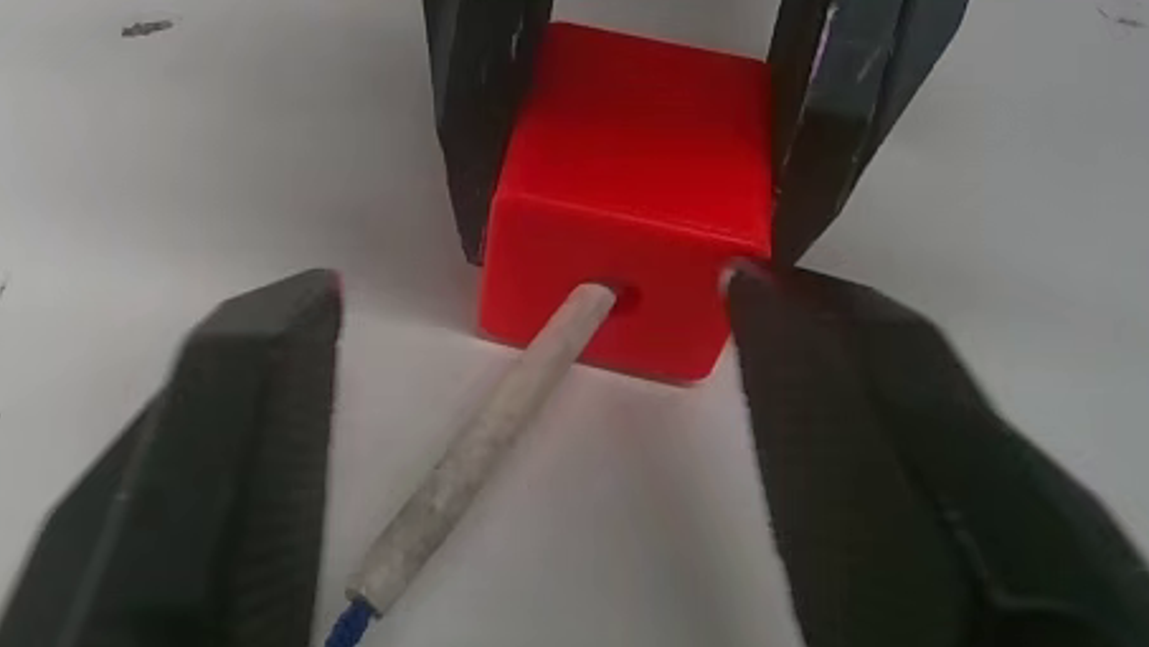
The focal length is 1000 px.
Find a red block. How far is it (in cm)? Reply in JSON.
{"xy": [635, 186], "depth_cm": 10.4}
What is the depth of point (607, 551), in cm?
10.8
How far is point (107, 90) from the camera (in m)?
0.145
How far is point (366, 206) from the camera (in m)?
0.134
